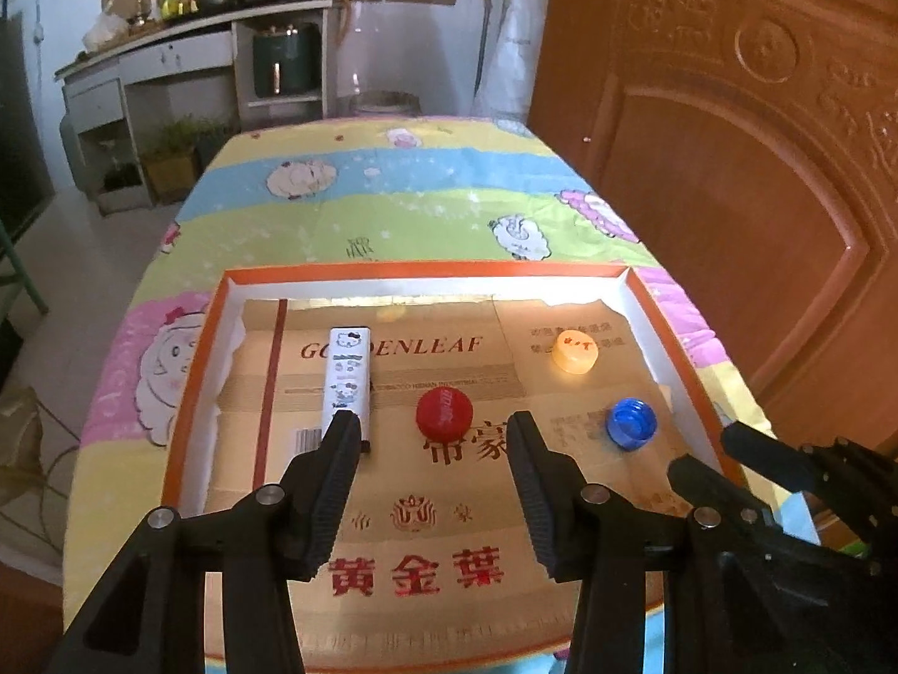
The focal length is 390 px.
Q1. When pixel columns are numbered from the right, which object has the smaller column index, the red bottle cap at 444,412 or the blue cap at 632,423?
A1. the blue cap

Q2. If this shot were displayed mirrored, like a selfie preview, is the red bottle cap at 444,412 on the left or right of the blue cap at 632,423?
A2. right

